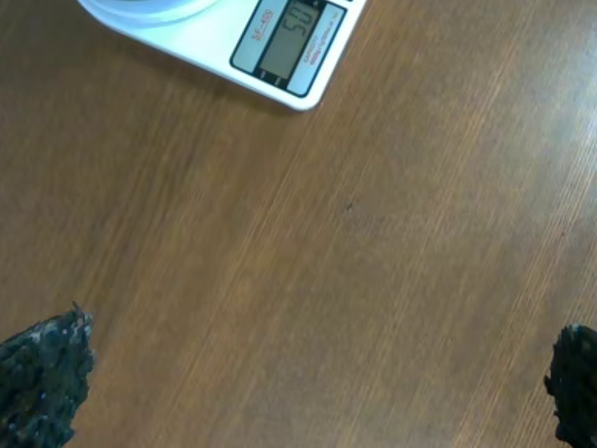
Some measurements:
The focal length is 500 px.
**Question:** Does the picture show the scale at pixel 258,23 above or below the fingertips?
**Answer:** above

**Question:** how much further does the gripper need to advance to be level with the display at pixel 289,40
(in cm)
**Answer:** 26.3

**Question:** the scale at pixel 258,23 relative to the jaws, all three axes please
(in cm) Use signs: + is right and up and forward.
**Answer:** -4.7, 1.4, 26.9

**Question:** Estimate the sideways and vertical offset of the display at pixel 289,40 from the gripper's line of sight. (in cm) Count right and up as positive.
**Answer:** -2.6, 0.4

